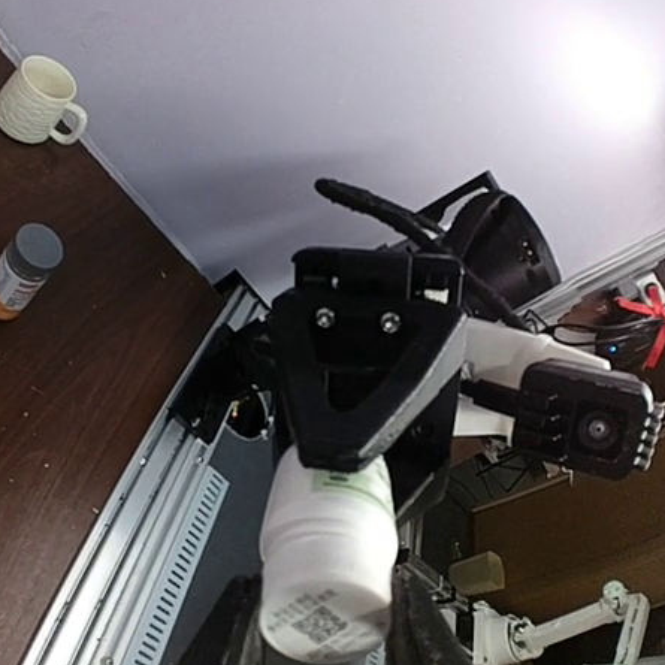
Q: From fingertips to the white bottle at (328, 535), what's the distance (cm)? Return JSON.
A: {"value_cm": 1.8}
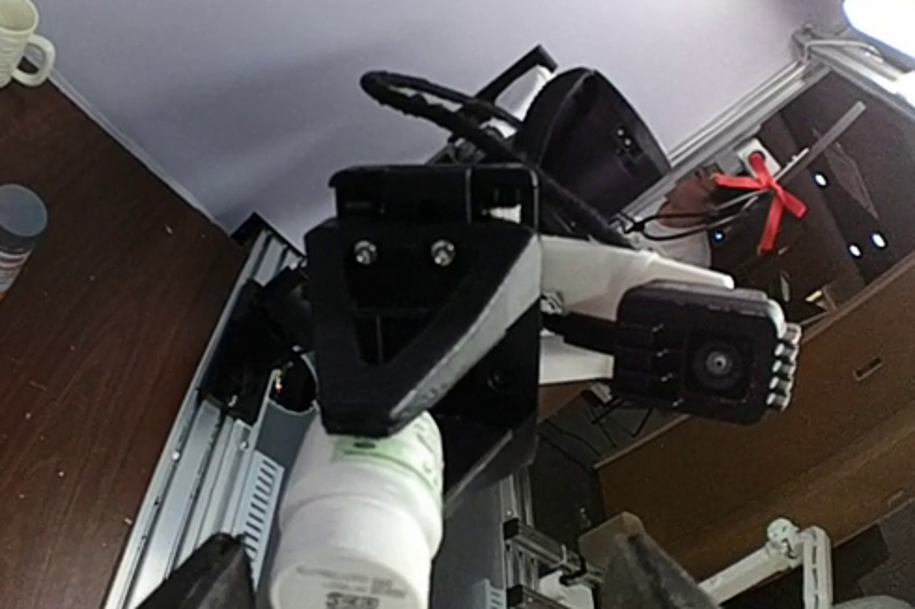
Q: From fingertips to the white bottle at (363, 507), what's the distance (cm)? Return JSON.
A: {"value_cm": 1.6}
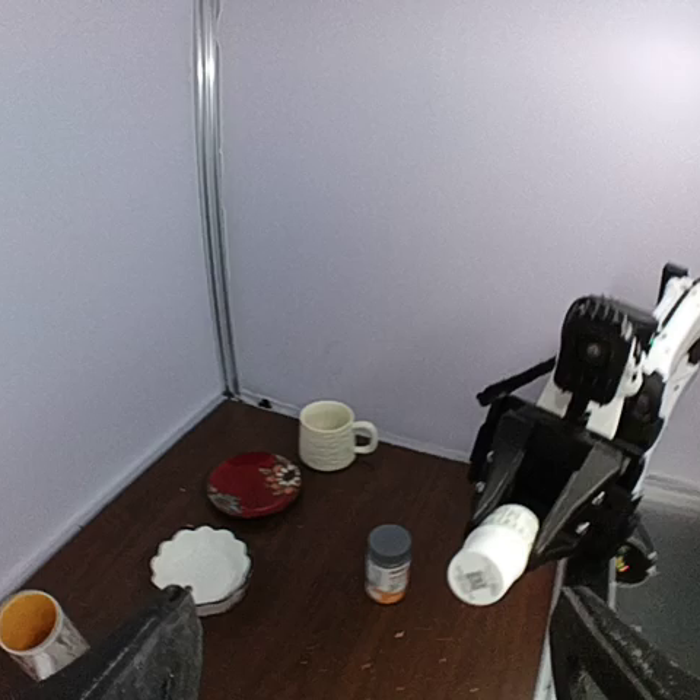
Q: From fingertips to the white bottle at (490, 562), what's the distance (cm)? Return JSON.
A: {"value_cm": 9.9}
